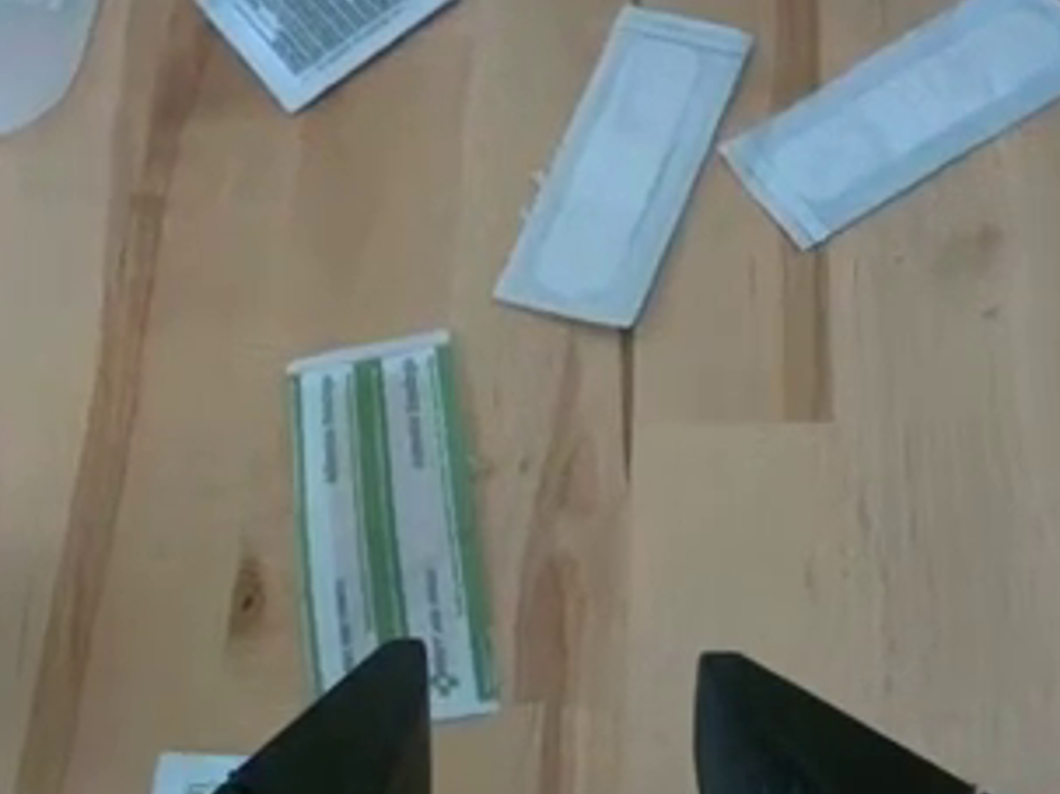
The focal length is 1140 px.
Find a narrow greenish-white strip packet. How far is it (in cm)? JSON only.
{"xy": [379, 435], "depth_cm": 26.1}
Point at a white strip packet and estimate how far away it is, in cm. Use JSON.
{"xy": [946, 89], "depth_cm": 26.8}
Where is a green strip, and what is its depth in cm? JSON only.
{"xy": [442, 355], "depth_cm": 26.5}
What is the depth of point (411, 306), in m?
0.271
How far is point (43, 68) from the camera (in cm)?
31.1
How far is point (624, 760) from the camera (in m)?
0.228
